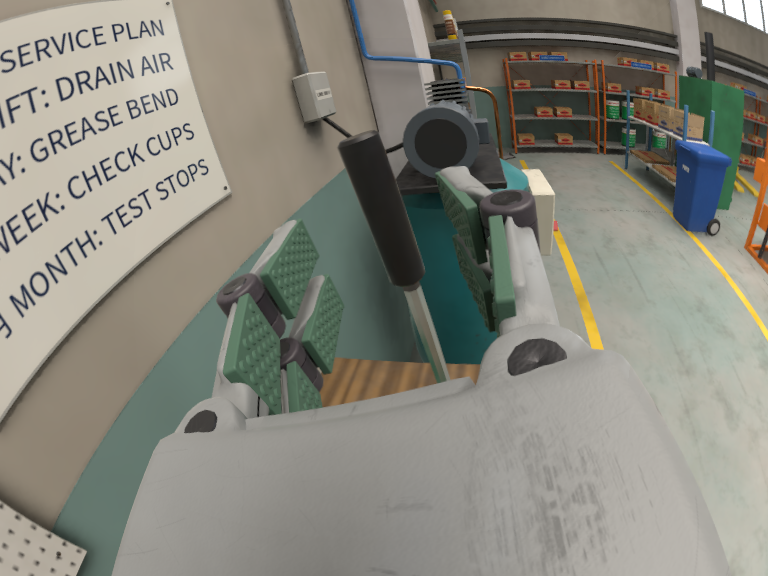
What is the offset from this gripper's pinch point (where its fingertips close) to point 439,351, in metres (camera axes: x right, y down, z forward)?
(0.040, 0.057, 0.100)

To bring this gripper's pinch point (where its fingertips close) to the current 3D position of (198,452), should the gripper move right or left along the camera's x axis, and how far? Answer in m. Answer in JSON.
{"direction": "left", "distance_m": 0.030}

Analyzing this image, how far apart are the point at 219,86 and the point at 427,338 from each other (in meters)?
0.624

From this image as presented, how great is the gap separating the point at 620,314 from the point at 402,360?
1.487 meters

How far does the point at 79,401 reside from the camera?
26.0cm

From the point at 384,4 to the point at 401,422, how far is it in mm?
1545

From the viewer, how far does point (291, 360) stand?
105 millimetres

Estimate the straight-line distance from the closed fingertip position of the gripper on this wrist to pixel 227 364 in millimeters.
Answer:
80

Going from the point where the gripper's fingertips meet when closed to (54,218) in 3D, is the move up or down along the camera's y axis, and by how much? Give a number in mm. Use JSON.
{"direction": "up", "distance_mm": 74}

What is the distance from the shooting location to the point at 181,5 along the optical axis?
33.9 centimetres

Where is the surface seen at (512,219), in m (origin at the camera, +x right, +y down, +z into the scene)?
(0.032, -0.017, 0.073)

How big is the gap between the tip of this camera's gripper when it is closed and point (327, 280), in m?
0.033

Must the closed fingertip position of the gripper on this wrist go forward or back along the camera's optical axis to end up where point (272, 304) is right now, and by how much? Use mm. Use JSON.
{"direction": "back", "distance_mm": 28}

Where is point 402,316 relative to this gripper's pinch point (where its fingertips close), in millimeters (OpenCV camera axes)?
(100, 165, 1592)

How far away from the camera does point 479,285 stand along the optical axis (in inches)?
4.14

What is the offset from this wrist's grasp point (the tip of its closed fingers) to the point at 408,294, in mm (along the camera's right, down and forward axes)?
(15, 15, 69)

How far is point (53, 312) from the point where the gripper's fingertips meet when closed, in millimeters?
415

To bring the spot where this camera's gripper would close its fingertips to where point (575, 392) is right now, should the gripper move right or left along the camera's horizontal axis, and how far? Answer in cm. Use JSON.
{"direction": "right", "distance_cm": 2.1}

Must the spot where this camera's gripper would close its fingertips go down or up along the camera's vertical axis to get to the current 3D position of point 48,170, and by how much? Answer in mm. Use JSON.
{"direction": "up", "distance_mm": 133}

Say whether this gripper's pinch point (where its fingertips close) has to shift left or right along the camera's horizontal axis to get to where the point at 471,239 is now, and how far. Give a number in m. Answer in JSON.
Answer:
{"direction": "right", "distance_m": 0.026}
